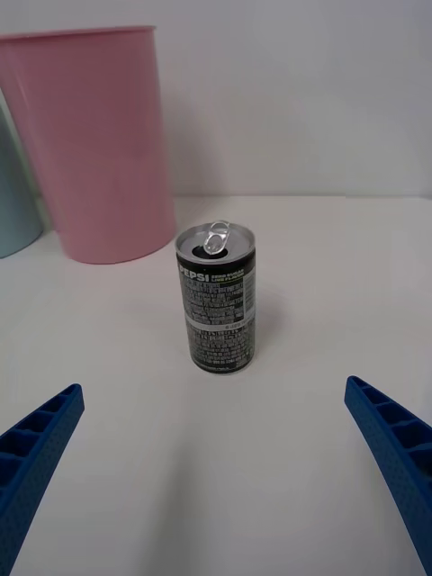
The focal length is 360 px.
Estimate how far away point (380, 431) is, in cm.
10.9
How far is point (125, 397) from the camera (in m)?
0.26
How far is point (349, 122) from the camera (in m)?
0.46
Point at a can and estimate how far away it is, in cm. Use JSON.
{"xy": [217, 301], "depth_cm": 22.5}
